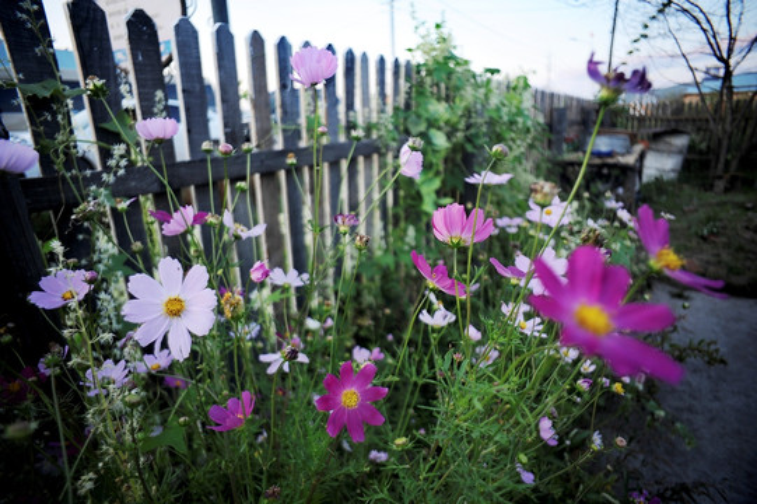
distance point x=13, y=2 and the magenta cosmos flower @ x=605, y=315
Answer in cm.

about 57.8cm

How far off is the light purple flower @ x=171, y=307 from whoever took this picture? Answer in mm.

about 335mm

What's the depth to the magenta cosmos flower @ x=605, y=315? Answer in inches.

about 8.7in

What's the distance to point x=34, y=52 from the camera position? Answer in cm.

about 49.8cm

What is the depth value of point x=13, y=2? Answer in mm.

about 479mm

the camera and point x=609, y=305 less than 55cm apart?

yes

